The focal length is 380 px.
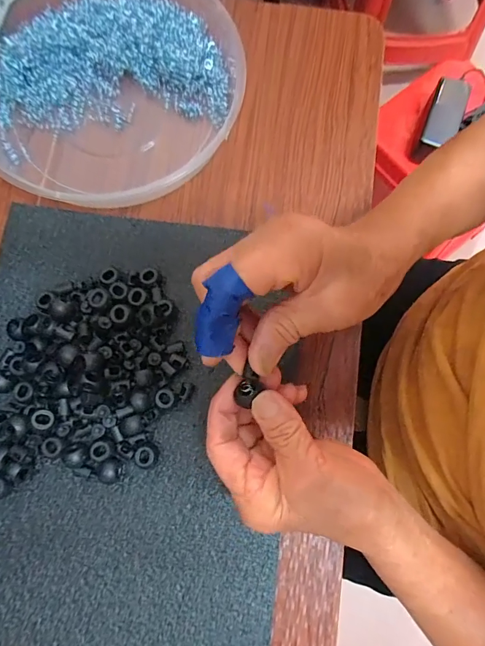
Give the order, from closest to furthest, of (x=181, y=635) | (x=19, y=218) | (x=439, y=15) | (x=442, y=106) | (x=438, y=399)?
(x=181, y=635) → (x=438, y=399) → (x=19, y=218) → (x=442, y=106) → (x=439, y=15)

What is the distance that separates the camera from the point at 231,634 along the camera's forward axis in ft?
0.804

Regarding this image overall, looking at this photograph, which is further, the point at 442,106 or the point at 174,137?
the point at 442,106

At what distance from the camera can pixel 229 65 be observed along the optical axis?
1.182 ft

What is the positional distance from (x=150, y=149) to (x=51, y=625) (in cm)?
37.8

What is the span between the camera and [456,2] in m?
1.063

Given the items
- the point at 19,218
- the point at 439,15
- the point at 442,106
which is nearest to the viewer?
the point at 19,218

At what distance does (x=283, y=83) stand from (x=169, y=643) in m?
0.466

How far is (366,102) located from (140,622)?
0.459 metres

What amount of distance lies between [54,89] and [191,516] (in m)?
0.379

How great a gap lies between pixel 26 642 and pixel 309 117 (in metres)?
0.470

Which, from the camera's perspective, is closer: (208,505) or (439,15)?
(208,505)

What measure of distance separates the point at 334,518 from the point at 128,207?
28.6cm

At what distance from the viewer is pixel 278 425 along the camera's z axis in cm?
21.4

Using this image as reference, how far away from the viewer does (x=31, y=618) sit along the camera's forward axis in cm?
25.4

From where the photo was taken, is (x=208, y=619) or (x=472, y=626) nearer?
(x=472, y=626)

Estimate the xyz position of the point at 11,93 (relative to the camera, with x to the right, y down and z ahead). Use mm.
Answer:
(-202, -200, 358)

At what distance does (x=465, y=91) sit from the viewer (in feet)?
2.021

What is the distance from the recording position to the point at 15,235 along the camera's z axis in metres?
0.324

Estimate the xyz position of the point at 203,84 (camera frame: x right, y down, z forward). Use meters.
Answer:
(-0.034, -0.211, 0.356)

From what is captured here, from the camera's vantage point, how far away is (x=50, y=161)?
354mm

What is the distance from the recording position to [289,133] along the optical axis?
1.179ft

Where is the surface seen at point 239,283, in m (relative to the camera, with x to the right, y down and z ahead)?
(-0.001, -0.018, 0.179)
